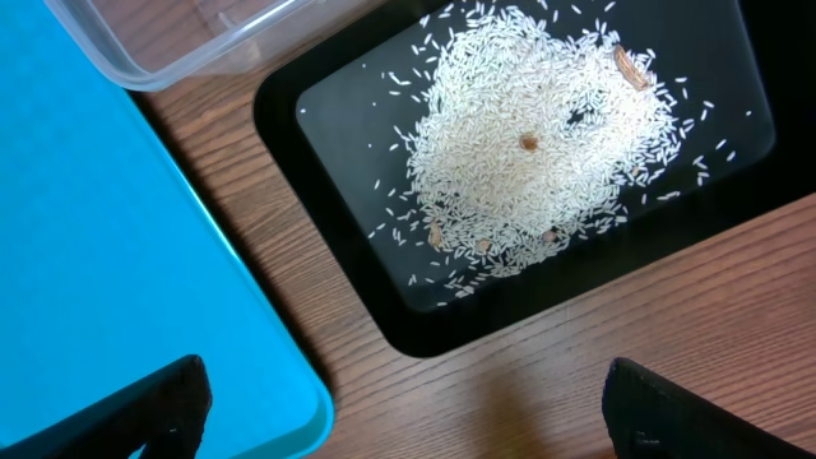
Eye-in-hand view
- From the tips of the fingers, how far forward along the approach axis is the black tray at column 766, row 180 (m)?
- 0.169 meters
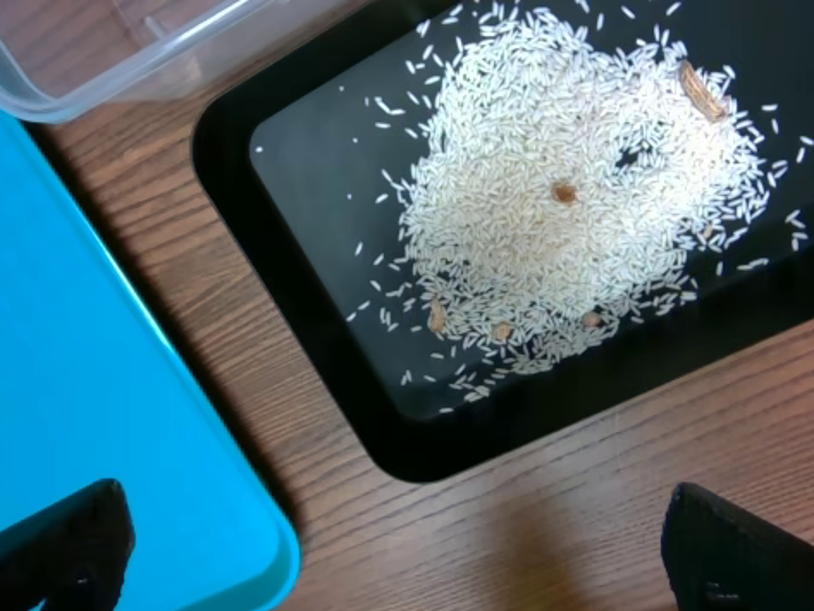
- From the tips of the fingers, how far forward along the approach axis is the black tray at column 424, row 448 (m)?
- 0.157 meters
